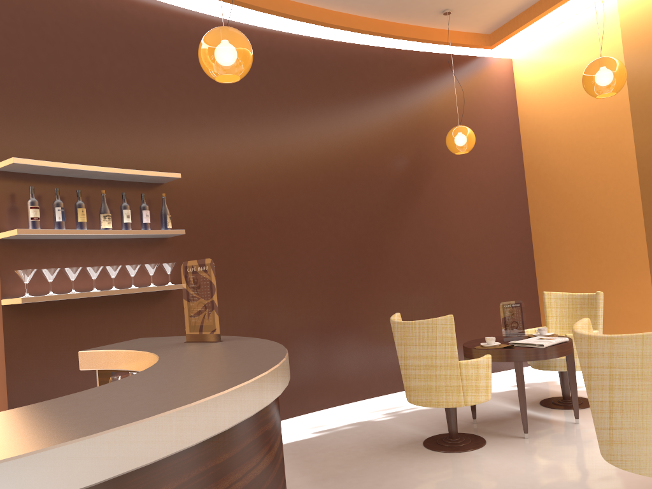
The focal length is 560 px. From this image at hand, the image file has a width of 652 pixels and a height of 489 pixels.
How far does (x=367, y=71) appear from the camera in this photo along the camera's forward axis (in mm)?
6044

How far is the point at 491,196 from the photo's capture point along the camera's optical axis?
260 inches

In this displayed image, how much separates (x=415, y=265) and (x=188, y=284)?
3608mm

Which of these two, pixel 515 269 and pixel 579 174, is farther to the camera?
pixel 515 269

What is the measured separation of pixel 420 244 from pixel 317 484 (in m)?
3.09

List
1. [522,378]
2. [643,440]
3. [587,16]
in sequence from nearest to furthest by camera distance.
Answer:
[643,440] → [522,378] → [587,16]

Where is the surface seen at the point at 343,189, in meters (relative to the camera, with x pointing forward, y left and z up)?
(5.76, -0.18, 0.56)

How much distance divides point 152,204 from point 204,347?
2.27m

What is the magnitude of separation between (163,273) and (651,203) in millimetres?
4462

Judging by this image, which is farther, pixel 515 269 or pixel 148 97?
pixel 515 269

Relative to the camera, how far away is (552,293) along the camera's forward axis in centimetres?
561

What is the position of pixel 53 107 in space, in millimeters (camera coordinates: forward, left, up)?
(3994, 1925, 971)

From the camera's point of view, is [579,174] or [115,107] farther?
[579,174]

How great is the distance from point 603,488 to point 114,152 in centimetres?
400

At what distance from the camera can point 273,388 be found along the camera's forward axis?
178cm

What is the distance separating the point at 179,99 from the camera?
15.7ft

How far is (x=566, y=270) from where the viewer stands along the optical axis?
6.30 m

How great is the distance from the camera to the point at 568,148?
618 cm

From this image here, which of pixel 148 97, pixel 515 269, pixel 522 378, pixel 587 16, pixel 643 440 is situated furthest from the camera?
pixel 515 269

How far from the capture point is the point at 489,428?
4.66 m

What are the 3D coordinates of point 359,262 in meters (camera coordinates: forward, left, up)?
(5.78, -0.34, -0.19)

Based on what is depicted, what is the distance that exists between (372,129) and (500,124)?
1769 mm

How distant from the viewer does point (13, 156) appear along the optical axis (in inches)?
147
